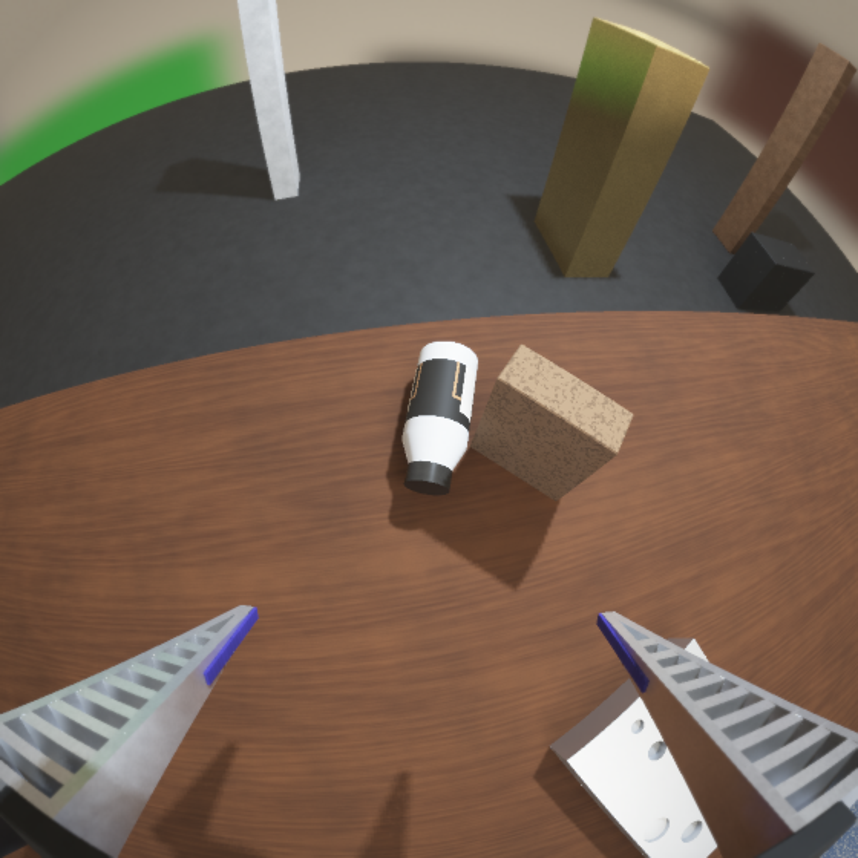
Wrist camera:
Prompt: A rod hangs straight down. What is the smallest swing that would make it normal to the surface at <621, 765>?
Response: 0°

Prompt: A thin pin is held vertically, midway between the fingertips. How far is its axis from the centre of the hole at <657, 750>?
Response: 0.196 meters

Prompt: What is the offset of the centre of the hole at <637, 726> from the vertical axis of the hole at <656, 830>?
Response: 0.099 meters

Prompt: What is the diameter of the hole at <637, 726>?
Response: 0.011 meters

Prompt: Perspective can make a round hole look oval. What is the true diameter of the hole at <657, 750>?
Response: 0.015 meters

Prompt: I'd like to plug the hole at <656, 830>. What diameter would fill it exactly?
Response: 0.023 meters

